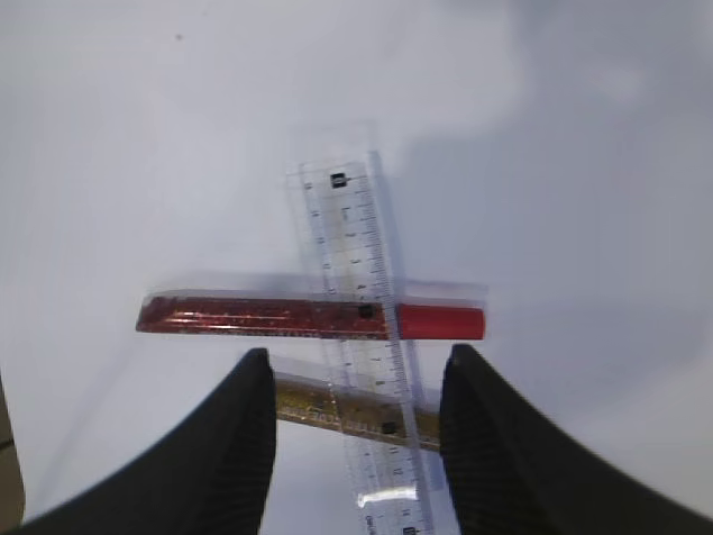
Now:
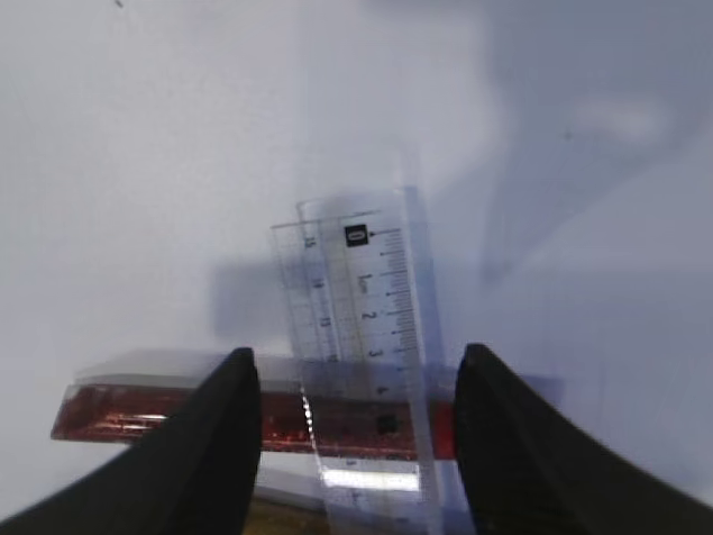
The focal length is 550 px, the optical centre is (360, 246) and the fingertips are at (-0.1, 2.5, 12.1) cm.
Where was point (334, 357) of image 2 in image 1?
[328, 264]
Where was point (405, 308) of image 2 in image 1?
[374, 229]
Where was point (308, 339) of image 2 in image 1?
[310, 252]
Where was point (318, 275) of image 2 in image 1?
[315, 208]
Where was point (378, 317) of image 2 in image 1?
[356, 236]
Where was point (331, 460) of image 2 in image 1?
[329, 340]
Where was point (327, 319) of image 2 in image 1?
[322, 239]
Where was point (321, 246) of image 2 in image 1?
[316, 189]
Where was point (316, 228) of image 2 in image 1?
[311, 176]
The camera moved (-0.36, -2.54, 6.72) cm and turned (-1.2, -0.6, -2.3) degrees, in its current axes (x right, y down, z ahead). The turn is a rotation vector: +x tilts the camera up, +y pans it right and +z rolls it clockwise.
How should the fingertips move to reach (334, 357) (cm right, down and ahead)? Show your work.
In image 1: (328, 264)
Lens distortion: small
With the camera's turn undone = (328, 264) rotated by (1.2, 0.6, 2.3) degrees = (333, 251)
Shift in y = 251 - 357 = -106 px
Pixels from centre = 251 - 246 = 5 px
Depth = (focal length * move down - pixels from centre * move ahead) / shift = (550 * (-2.54) - 5 * 6.72) / (-106) = (-1397 - 33.6) / (-106) = -1430.6 / (-106) = 13.5 cm
Right of the camera = (x - centre x) * depth / focal length = (334 - 360) * 13.5 / 550 = -0.6 cm
Down from the camera = (y - centre y) * depth / focal length = (357 - 246) * 13.5 / 550 = 2.7 cm
From the fingertips = (right, down, depth) - fingertips = (-0.6, 2.7, 13.5) - (-0.1, 2.5, 12.1) = (-0.5, 0.2, 1.4) cm
Is that point where the fingertips would close? maybe
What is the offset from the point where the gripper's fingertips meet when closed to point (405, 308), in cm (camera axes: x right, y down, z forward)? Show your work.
In image 1: (374, 229)
Lens distortion: small
With the camera's turn undone = (374, 229) rotated by (1.2, 0.6, 2.3) degrees = (381, 218)
Shift in y = 218 - 308 = -90 px
Pixels from centre = 218 - 246 = -28 px
Depth = (focal length * move down - pixels from centre * move ahead) / shift = (550 * (-2.54) - (-28) * 6.72) / (-90) = (-1397 - (-188.16)) / (-90) = -1208.84 / (-90) = 13.4 cm
Right of the camera = (x - centre x) * depth / focal length = (405 - 360) * 13.4 / 550 = 1.1 cm
Down from the camera = (y - centre y) * depth / focal length = (308 - 246) * 13.4 / 550 = 1.5 cm
From the fingertips = (right, down, depth) - fingertips = (1.1, 1.5, 13.4) - (-0.1, 2.5, 12.1) = (1.2, -1.0, 1.3) cm
Is that point where the fingertips would close? no
